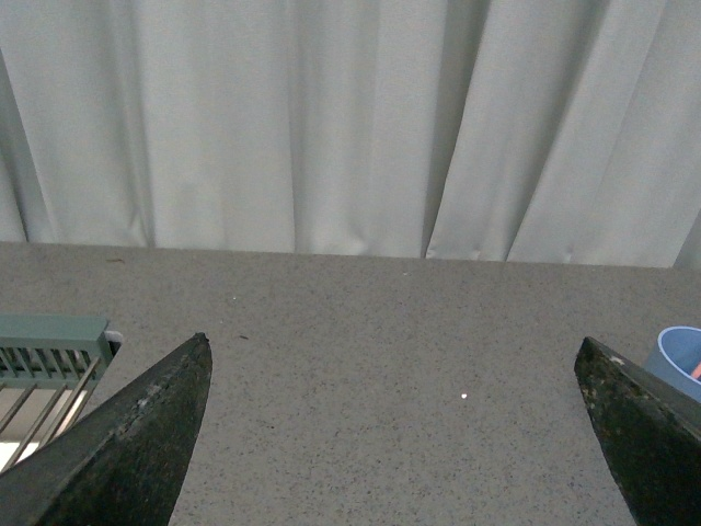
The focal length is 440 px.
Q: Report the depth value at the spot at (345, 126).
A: 562 mm
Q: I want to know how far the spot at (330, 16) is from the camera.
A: 498 mm
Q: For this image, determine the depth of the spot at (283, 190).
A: 605 mm
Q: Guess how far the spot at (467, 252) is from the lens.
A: 660 mm
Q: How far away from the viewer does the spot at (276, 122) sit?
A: 553 mm
